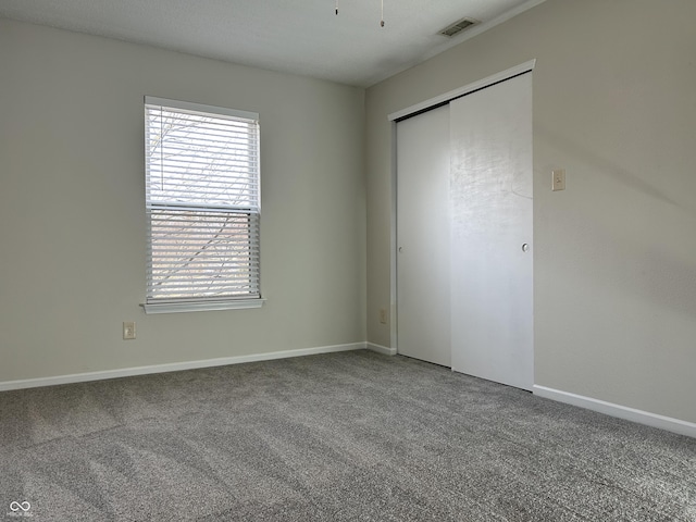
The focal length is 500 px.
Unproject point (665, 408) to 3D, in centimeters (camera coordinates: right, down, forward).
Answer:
(154, 71, 241)

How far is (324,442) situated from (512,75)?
2474mm

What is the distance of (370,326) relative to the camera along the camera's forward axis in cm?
455

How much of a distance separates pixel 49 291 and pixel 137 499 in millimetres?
2092

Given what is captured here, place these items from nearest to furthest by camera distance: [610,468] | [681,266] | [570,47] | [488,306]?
[610,468], [681,266], [570,47], [488,306]

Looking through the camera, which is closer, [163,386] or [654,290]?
[654,290]

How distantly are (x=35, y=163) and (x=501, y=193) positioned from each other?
10.0ft

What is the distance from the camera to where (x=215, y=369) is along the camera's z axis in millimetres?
3750

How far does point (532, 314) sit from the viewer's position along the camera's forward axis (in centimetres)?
307

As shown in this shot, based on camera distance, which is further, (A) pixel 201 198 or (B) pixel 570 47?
(A) pixel 201 198

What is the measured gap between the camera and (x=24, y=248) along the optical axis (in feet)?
10.6

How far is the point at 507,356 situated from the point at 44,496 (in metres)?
2.59

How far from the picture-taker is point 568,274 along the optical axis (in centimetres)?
284

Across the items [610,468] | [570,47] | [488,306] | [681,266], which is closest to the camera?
[610,468]

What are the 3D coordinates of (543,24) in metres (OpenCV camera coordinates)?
(1.16, -1.41, 2.96)

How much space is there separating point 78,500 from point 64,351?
1.89 metres

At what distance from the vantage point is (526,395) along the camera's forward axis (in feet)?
9.91

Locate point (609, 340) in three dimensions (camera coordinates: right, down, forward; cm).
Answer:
(139, 42, 264)

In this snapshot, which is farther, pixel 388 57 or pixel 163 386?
pixel 388 57

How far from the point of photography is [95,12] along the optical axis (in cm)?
310

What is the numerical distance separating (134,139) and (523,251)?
279cm

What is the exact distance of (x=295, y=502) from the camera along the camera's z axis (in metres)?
1.70

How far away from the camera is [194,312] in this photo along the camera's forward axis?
12.4 ft
